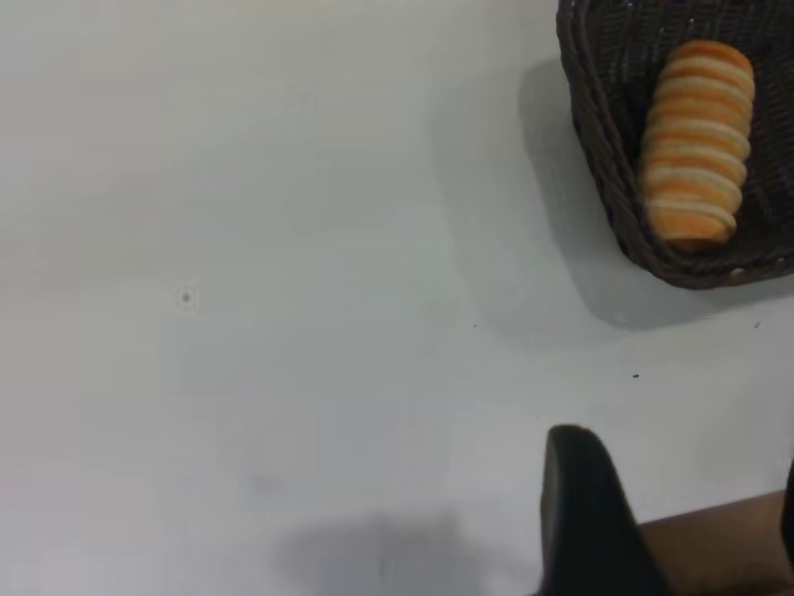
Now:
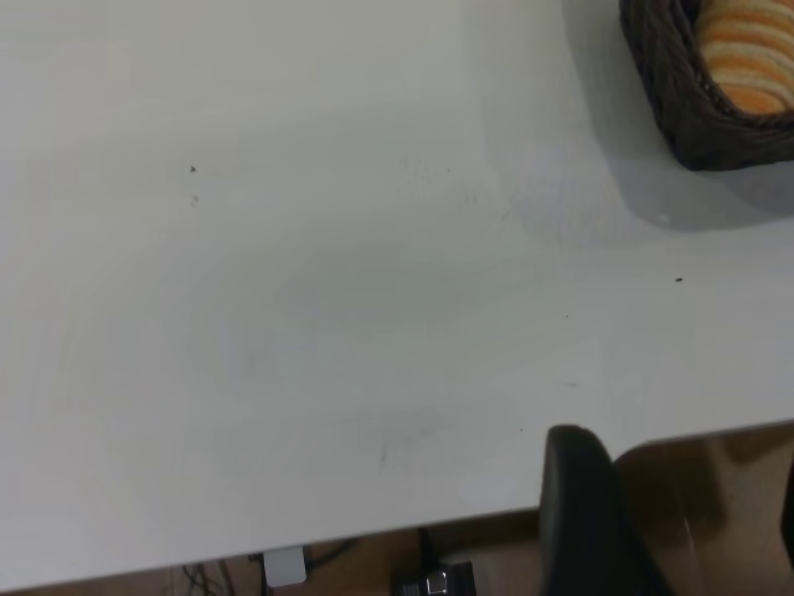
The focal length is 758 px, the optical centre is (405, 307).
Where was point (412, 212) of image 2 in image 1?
[390, 326]
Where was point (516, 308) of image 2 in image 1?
[491, 413]
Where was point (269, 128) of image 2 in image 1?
[252, 250]
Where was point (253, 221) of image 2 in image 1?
[245, 344]
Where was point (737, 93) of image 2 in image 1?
[680, 219]
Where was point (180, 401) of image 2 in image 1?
[193, 524]
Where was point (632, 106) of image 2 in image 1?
[587, 207]
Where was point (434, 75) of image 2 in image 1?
[402, 185]
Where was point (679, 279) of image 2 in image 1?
[635, 377]
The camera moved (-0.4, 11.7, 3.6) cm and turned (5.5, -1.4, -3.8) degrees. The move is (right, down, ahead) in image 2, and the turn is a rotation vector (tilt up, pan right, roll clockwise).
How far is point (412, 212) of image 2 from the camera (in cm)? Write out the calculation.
Match in image 1: (390, 326)
Lens distortion: small
With the camera's turn undone = (390, 326) rotated by (-5.5, 1.4, 3.8) degrees = (405, 399)
Disparity in y = 399 − 212 = 187 px
Pixels from centre = 399 − 307 = 92 px
Depth = (focal length × move down − pixels from centre × move ahead) ÷ disparity = (758 × 11.7 − 92 × 3.6) ÷ 187 = (8868.6 − 331.2) ÷ 187 = 8537.4 ÷ 187 = 45.7 cm
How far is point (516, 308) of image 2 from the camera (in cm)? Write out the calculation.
Match in image 1: (491, 413)
Lens distortion: small
With the camera's turn undone = (491, 413) rotated by (-5.5, 1.4, 3.8) degrees = (502, 495)
Disparity in y = 495 − 308 = 187 px
Pixels from centre = 495 − 307 = 188 px
Depth = (focal length × move down − pixels from centre × move ahead) ÷ disparity = (758 × 11.7 − 188 × 3.6) ÷ 187 = (8868.6 − 676.8) ÷ 187 = 8191.8 ÷ 187 = 43.8 cm
